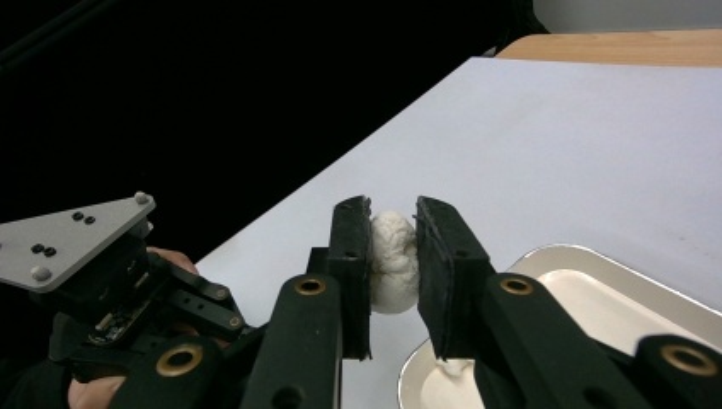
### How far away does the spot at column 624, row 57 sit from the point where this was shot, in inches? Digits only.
15.6

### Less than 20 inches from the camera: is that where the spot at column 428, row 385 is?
Yes.

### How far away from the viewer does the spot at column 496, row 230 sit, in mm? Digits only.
294

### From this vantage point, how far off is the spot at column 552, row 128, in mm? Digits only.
352

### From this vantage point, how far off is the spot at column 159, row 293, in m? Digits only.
0.208

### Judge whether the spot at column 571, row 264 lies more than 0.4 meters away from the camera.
No.

